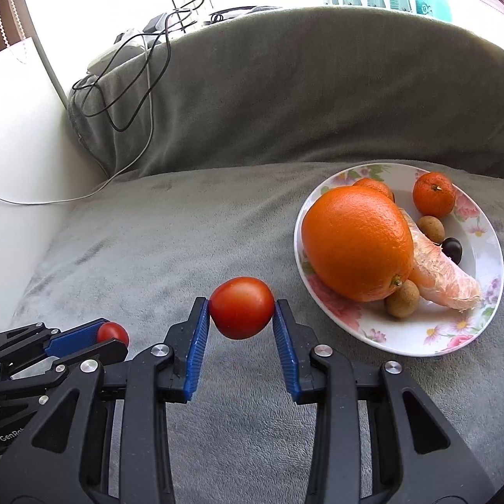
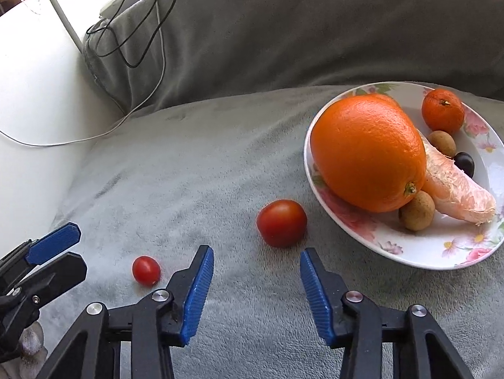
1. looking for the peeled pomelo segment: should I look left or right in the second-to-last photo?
right
